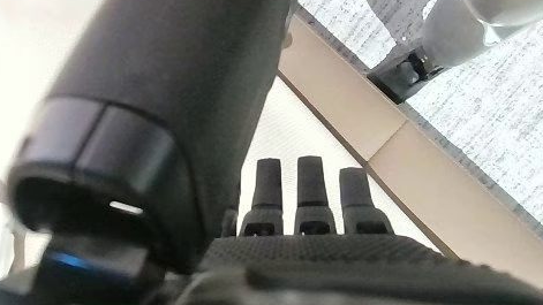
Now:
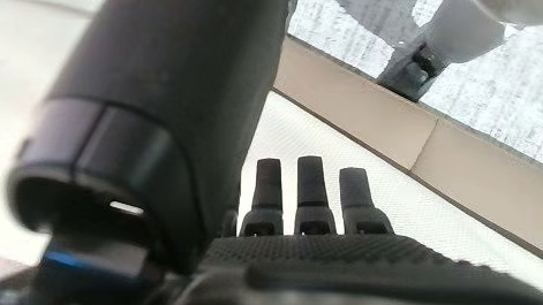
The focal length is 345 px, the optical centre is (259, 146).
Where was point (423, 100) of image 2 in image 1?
[409, 102]
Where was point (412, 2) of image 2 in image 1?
[425, 1]
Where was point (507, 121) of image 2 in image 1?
[483, 140]
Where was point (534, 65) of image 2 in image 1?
[524, 91]
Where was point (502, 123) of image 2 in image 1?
[477, 141]
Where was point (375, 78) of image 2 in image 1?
[369, 69]
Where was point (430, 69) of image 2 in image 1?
[422, 72]
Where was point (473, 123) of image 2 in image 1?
[449, 135]
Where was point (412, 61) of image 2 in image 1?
[407, 60]
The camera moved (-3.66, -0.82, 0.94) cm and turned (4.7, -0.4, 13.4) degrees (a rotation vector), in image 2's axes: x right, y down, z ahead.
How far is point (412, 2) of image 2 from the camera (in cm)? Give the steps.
Match in image 1: (425, 1)
Lens distortion: small
Corrected for the turn = (425, 1) rotated by (-4.7, 0.4, -13.4) degrees = (388, -1)
Parallax in x = 388 − 412 = -24 px
Pixels from centre = 388 − 259 = 129 px
Depth = (focal length × move right − pixels from centre × move ahead) ÷ parallax = (345 × (-3.66) − 129 × 0.94) ÷ (-24) = (-1262.7 − 121.26) ÷ (-24) = -1383.96 ÷ (-24) = 57.7 cm
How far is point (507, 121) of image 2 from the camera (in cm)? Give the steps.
Match in image 1: (483, 140)
Lens distortion: small
Corrected for the turn = (483, 140) rotated by (-4.7, 0.4, -13.4) degrees = (481, 116)
Parallax in x = 481 − 507 = -26 px
Pixels from centre = 481 − 259 = 222 px
Depth = (focal length × move right − pixels from centre × move ahead) ÷ parallax = (345 × (-3.66) − 222 × 0.94) ÷ (-26) = (-1262.7 − 208.68) ÷ (-26) = -1471.38 ÷ (-26) = 56.6 cm
